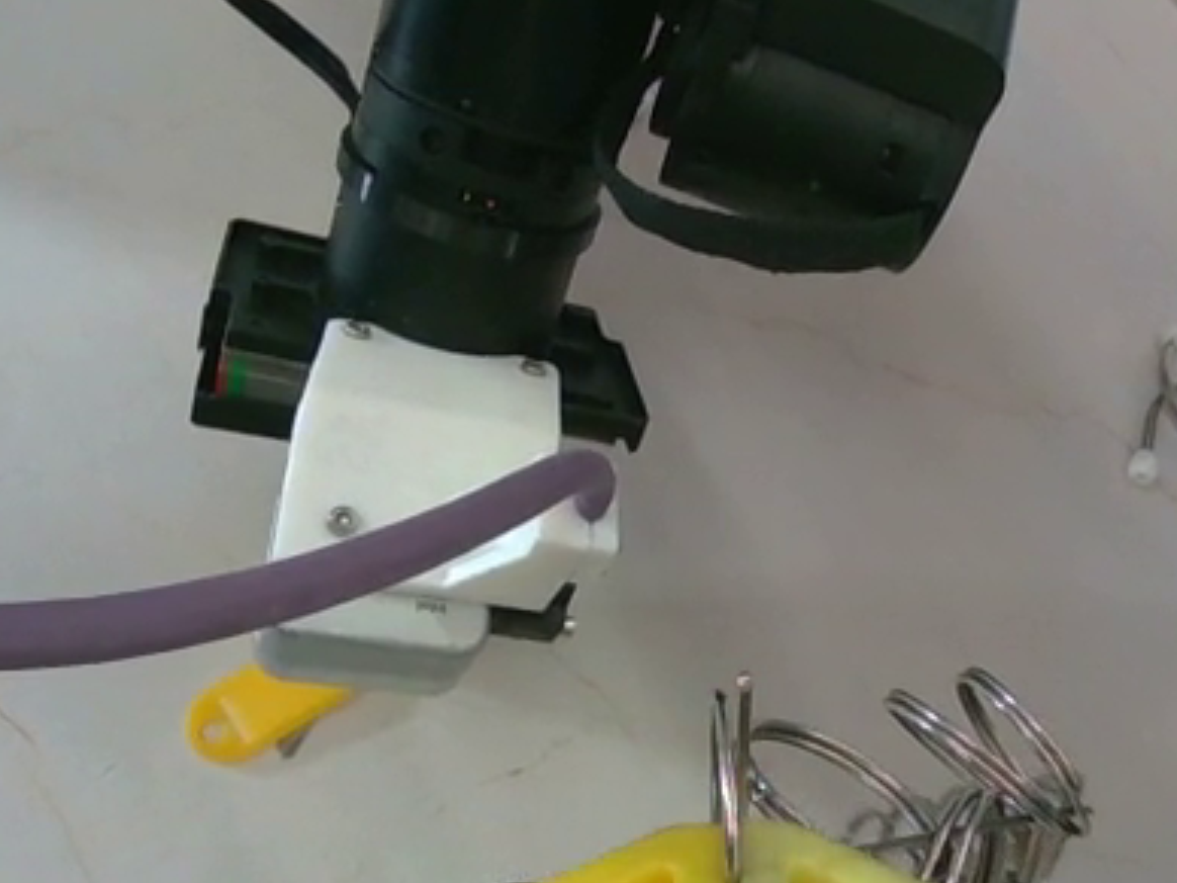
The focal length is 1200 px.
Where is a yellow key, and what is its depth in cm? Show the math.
Position in the image: (253, 708)
Edge pixels: (237, 670), (286, 744)
Apparent span = sqrt((286 - 237)^2 + (744 - 670)^2) = 89 px
Real span: about 2.4 cm
Distance from the camera = focal length * real span / apparent span = 1200 * 2.4 / 89 = 32.4 cm
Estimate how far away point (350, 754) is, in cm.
32.2
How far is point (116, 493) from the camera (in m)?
0.334
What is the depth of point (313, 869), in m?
0.306
